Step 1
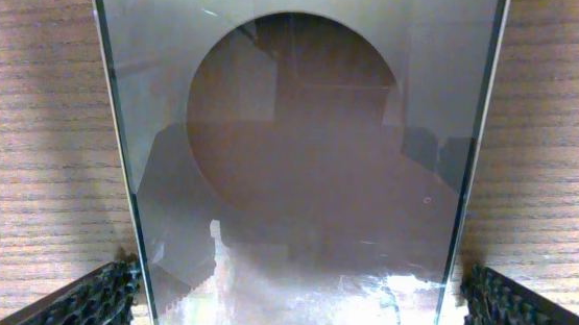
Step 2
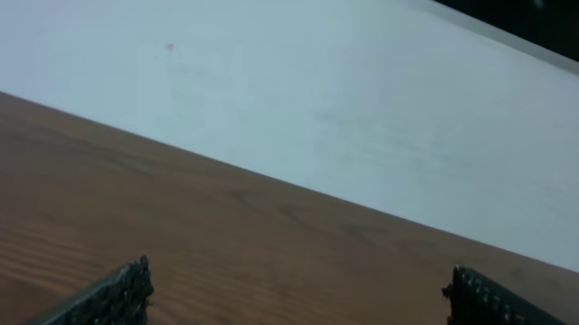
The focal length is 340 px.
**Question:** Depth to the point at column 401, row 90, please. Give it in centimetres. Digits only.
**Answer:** 57.9

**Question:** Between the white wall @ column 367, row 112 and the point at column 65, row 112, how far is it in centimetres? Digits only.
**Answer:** 52.0

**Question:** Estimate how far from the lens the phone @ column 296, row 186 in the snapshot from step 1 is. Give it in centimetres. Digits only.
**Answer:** 7.8

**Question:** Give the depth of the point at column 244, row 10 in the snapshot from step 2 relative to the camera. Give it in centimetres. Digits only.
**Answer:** 53.7

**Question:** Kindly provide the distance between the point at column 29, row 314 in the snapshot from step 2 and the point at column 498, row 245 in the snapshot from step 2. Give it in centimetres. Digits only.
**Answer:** 77.7

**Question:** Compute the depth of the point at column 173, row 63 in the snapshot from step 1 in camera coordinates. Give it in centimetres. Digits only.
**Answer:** 7.0

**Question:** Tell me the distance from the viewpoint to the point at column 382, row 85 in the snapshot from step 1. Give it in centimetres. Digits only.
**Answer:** 6.9

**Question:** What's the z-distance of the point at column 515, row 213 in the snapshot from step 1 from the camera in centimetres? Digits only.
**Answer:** 8.5

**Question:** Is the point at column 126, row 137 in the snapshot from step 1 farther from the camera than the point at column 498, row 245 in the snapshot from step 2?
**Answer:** nope

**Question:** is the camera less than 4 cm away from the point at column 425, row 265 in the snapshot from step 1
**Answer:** nope

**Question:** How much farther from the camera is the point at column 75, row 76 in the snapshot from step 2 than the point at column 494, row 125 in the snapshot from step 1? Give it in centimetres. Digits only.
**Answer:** 49.9

